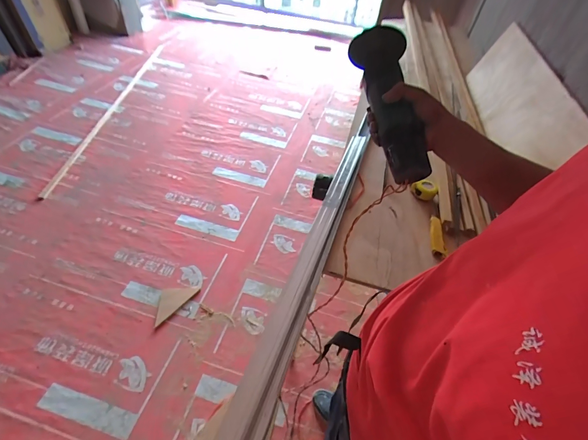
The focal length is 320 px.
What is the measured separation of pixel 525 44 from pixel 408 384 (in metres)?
1.38

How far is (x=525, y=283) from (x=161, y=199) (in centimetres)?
249.0

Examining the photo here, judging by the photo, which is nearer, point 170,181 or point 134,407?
point 134,407

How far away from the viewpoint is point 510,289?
0.874 ft

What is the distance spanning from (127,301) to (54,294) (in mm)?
367

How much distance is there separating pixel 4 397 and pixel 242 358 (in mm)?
966

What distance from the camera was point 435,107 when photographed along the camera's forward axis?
0.49m

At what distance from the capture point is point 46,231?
2.00 m

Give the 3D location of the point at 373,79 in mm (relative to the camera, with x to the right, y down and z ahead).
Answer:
(129, -230, 518)

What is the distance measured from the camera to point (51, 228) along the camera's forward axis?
2.03 m

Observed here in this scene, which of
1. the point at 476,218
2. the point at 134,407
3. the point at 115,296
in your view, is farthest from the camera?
the point at 115,296

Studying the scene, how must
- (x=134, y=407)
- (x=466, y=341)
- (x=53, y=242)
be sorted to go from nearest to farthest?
(x=466, y=341) < (x=134, y=407) < (x=53, y=242)

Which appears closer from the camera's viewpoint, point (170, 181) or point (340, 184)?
point (340, 184)

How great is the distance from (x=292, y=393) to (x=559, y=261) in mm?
1387

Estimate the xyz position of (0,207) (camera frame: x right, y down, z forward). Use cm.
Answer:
(-197.7, -8.3, 214.0)

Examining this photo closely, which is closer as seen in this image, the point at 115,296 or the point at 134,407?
the point at 134,407

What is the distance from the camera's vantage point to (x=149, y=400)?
1.33 m

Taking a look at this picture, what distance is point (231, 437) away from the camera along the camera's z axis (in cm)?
56.1

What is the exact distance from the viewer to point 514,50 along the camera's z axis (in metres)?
1.22

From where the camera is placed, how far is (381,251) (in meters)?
0.85

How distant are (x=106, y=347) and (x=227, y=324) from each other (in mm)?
566

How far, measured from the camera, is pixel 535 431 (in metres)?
0.19

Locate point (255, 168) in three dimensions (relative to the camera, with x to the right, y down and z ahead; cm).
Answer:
(-34.9, -46.6, 286.6)
